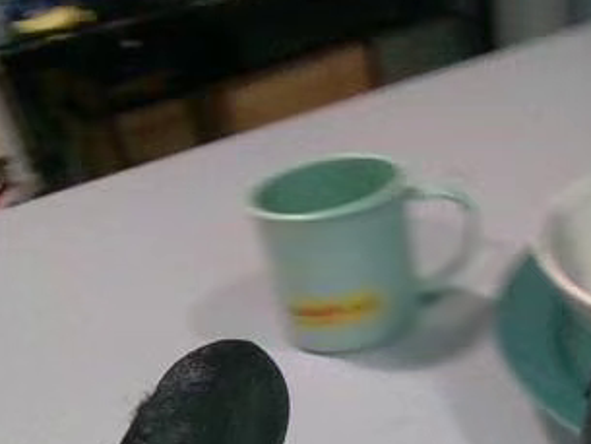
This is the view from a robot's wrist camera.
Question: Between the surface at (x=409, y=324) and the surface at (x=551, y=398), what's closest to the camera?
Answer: The surface at (x=551, y=398)

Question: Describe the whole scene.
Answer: A pale green mug with a yellow and red label stands on a light-coloured table. To its right, a white-rimmed container and a teal, dish-like object are partly cut off by the edge of the photo. A dark, rounded gripper finger pokes in from the bottom, and the background is dark and blurry.

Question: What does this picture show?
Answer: It shows a tabletop with some drinkware or dishes on it, seen from a camera close to a dark gripper finger.

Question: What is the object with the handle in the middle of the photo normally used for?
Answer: Holding drinks

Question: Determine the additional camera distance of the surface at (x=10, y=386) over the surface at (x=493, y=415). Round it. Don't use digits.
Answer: Eleven centimetres

